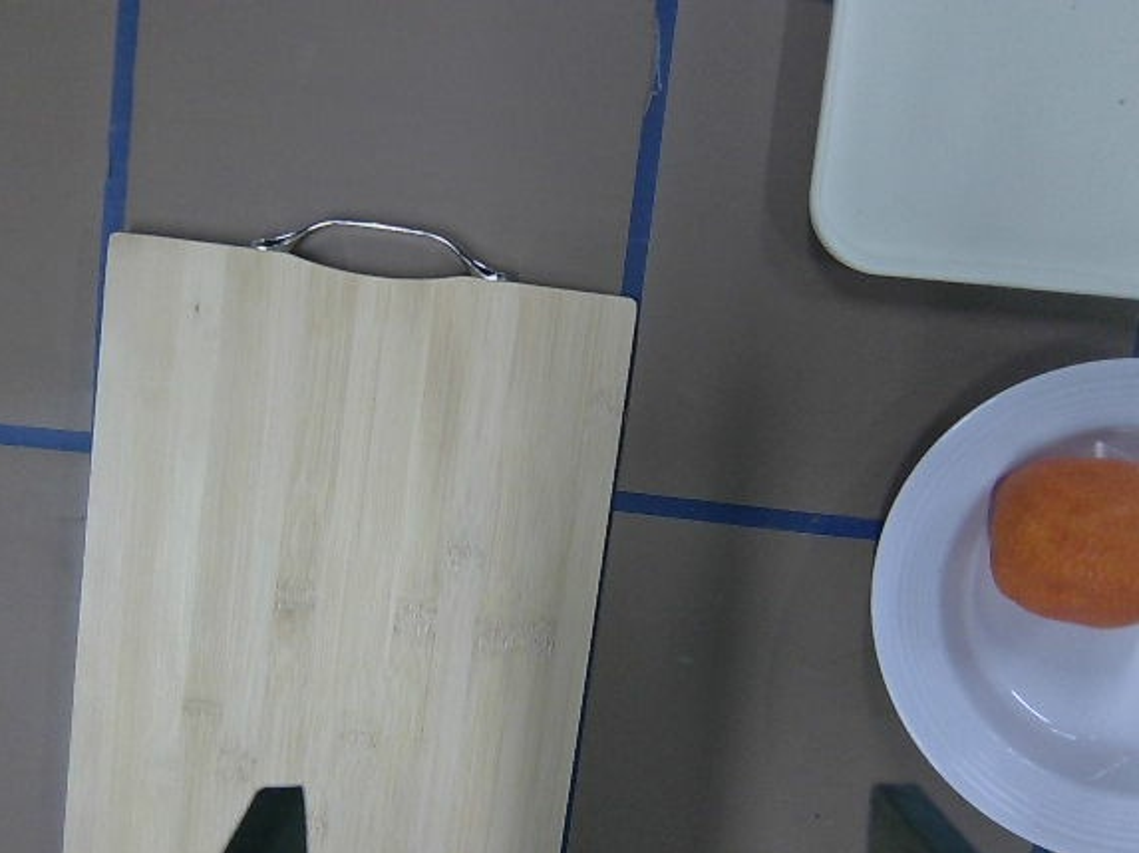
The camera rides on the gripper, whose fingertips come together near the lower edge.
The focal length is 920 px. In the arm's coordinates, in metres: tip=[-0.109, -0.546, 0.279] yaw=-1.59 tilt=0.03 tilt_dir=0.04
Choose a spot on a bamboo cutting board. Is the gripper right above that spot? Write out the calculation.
Bamboo cutting board: pixel (350, 488)
Going straight down, the gripper lands at: (540, 557)
Offset right in the picture: about -0.089 m
Offset up in the picture: about 0.034 m
Picture right, in the arm's axes = (cos(yaw), sin(yaw)) = (cos(-1.59), sin(-1.59)) = (-0.019, -1.000)
Picture up, in the arm's axes = (-sin(yaw), cos(yaw)) = (1.000, -0.019)
Move = offset right * picture right + offset up * picture up = -0.089 * (-0.019, -1.000) + 0.034 * (1.000, -0.019) = (0.036, 0.088) m
Goal = tip + move = (-0.109, -0.546) + (0.036, 0.088) = (-0.073, -0.458) m
Length of the move = sqrt(0.036^2 + 0.088^2) = 0.095 m
Lined up (within 0.02 m)? 0.095 >= 0.02, so no
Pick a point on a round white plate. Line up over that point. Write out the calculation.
Round white plate: pixel (1016, 700)
Going straight down, the gripper lands at: (540, 557)
Offset right in the picture: about 0.231 m
Offset up in the picture: about -0.077 m
Picture right, in the arm's axes = (cos(yaw), sin(yaw)) = (cos(-1.59), sin(-1.59)) = (-0.019, -1.000)
Picture up, in the arm's axes = (-sin(yaw), cos(yaw)) = (1.000, -0.019)
Move = offset right * picture right + offset up * picture up = 0.231 * (-0.019, -1.000) + (-0.077) * (1.000, -0.019) = (-0.081, -0.230) m
Goal = tip + move = (-0.109, -0.546) + (-0.081, -0.230) = (-0.190, -0.776) m
Length of the move = sqrt((-0.081)^2 + (-0.230)^2) = 0.244 m
Lined up to begin with (within 0.02 m)? 0.244 >= 0.02, so no
